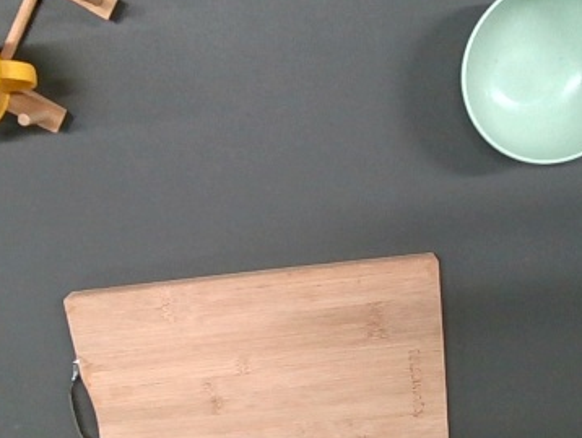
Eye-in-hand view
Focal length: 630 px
<question>Estimate depth: the spot at x=234, y=417.</question>
<answer>22.8 inches, roughly.</answer>
<question>Estimate depth: the spot at x=548, y=370.</question>
<answer>22.6 inches, roughly.</answer>
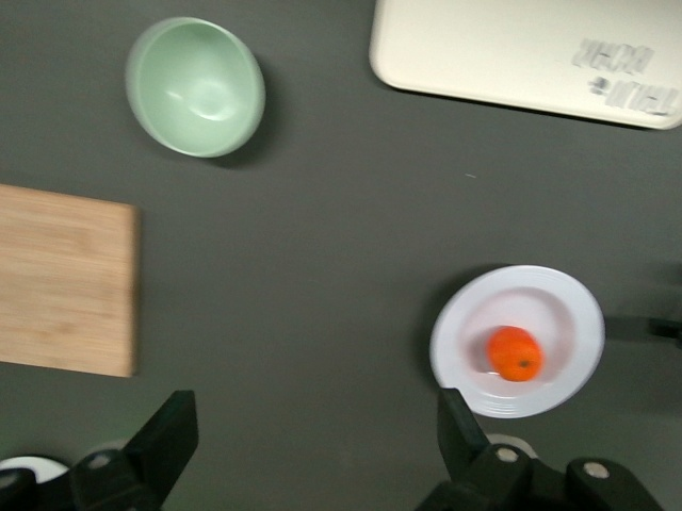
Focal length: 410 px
<question>Estimate depth: the spot at x=438, y=108.</question>
<answer>19.2 inches, roughly.</answer>
<question>Estimate depth: the spot at x=493, y=371.</question>
<answer>22.6 inches, roughly.</answer>
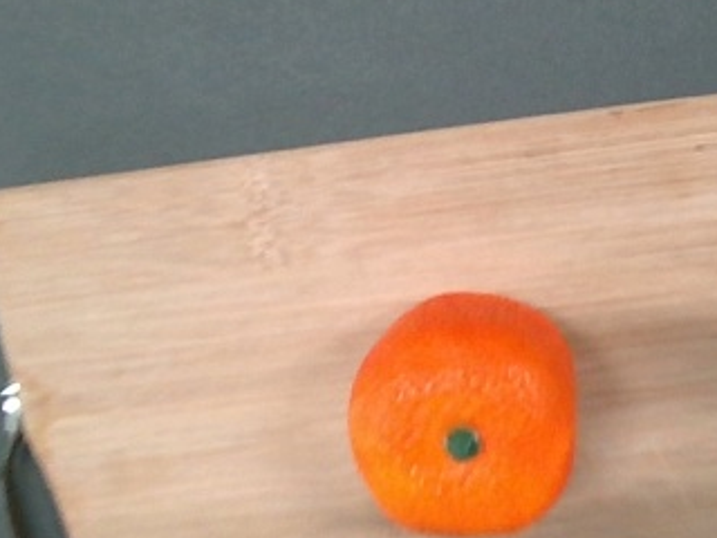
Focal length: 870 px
<question>Estimate depth: the spot at x=236, y=21.</question>
<answer>11.1 inches, roughly.</answer>
<question>Estimate depth: the spot at x=151, y=516.</question>
<answer>11.9 inches, roughly.</answer>
